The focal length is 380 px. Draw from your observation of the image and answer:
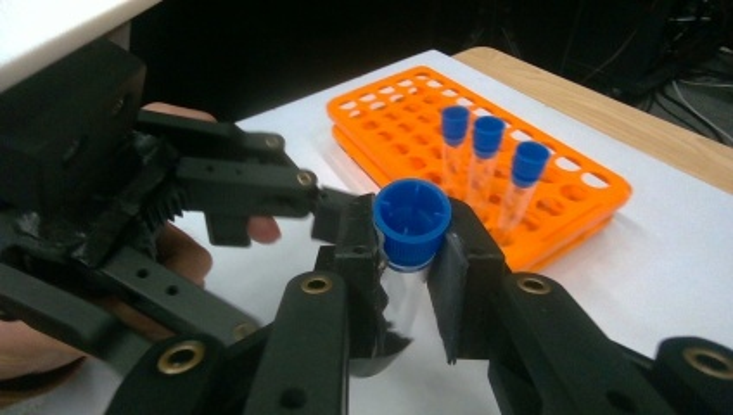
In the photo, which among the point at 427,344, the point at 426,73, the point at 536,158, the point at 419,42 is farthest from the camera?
the point at 419,42

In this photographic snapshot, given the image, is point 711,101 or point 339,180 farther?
point 711,101

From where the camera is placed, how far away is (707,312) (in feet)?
0.77

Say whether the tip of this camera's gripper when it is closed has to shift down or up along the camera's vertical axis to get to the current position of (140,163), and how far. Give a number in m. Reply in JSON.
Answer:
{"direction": "up", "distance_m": 0.022}

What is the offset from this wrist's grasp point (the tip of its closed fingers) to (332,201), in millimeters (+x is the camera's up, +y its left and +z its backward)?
(11, 22, -34)

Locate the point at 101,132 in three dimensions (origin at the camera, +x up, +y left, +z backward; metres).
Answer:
(0.019, 0.067, -0.095)

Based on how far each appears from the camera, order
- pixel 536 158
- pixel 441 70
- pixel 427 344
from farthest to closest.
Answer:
pixel 441 70
pixel 427 344
pixel 536 158

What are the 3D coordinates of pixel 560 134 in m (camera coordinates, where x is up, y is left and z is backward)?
(0.074, -0.196, -0.373)

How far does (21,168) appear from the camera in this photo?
0.08 m

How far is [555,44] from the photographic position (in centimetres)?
133.2

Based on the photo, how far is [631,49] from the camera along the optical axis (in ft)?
4.06

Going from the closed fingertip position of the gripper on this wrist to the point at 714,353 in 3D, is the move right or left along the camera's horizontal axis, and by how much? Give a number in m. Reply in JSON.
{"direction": "right", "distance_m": 0.044}

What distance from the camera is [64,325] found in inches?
3.57

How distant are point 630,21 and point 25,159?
1.55 metres

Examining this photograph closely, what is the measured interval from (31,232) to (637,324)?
299 millimetres

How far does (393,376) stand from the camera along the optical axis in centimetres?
22.7

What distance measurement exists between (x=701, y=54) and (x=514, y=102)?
1.69 m

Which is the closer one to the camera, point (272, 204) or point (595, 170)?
point (272, 204)

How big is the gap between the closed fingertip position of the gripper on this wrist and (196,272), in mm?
115

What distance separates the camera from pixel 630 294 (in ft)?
0.81

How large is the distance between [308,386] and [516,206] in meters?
0.18

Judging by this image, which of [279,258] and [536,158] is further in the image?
[279,258]

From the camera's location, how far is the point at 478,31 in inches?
56.56

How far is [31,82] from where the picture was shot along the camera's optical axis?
8.0 cm

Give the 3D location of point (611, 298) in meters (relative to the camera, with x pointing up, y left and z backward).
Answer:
(-0.060, -0.164, -0.248)

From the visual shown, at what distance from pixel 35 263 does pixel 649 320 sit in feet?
1.00

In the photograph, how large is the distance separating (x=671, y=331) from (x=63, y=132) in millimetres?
307
